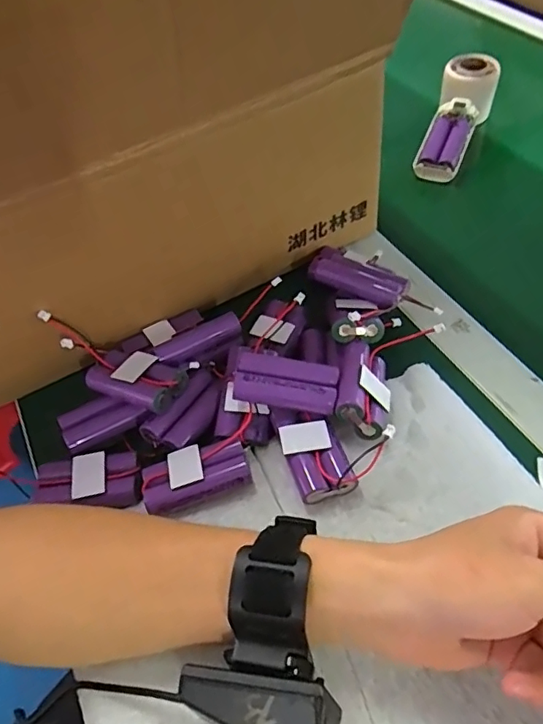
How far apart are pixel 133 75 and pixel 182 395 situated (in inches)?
7.73

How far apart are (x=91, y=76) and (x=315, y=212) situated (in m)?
0.212

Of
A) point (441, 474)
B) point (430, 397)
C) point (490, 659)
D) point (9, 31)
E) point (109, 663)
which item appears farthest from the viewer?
point (430, 397)

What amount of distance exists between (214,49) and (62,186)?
4.38 inches

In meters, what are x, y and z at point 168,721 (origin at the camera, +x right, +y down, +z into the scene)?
(-0.052, 0.180, 0.271)

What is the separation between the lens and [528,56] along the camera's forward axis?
0.748 m

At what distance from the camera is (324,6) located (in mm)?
305

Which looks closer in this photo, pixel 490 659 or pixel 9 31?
pixel 9 31

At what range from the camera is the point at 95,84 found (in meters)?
0.266

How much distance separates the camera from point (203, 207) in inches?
14.63

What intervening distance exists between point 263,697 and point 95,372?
23.8cm

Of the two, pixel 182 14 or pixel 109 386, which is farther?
pixel 109 386

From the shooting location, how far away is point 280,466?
353mm

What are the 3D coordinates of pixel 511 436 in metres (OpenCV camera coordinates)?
(0.159, 0.049, 0.359)

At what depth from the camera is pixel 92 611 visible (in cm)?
26.7

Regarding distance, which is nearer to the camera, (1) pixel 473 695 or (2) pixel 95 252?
(1) pixel 473 695

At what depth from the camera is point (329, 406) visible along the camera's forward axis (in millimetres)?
344

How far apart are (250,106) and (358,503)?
0.253 metres

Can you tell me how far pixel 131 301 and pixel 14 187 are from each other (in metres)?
0.116

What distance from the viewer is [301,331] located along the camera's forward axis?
41.6cm

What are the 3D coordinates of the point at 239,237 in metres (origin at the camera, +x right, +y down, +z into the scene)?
(-0.024, -0.094, 0.409)

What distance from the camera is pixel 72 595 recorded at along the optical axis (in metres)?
0.268

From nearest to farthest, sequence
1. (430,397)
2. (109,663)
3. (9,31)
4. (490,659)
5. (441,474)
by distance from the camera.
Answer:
(9,31), (490,659), (109,663), (441,474), (430,397)
